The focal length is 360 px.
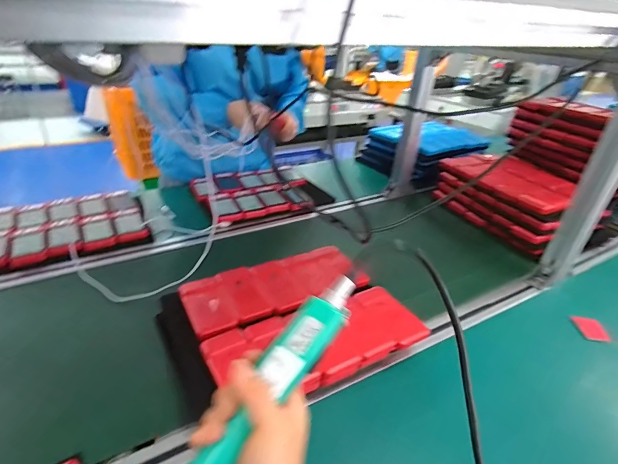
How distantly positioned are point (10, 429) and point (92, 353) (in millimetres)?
131

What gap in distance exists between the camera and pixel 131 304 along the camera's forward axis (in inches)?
24.80

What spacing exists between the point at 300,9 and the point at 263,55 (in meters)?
0.733

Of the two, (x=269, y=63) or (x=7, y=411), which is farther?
(x=269, y=63)

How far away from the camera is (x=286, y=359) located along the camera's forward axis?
28.5 centimetres

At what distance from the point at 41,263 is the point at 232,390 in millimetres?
631

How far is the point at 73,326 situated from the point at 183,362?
0.237m

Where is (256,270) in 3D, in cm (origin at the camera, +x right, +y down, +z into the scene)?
(-9.6, 6.9, 65.2)

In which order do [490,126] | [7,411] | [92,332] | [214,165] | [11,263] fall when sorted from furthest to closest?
[490,126]
[214,165]
[11,263]
[92,332]
[7,411]

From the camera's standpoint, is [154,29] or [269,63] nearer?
[154,29]

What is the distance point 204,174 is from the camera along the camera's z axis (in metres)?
1.033

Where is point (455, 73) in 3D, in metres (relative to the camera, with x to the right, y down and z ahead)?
(0.876, -0.956, 2.250)

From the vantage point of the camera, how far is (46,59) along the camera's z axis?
1.219ft

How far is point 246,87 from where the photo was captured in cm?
99.5

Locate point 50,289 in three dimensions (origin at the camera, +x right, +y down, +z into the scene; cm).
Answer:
(-48.6, 10.8, 65.7)

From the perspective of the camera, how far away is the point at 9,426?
0.465 m

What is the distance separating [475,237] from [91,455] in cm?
98.2

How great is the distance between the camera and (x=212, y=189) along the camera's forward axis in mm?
1067

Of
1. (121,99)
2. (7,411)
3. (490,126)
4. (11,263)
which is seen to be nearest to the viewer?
(7,411)

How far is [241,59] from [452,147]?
1005 mm

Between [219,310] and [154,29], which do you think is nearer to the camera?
[154,29]

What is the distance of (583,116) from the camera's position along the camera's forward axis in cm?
113.0

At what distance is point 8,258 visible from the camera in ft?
2.202
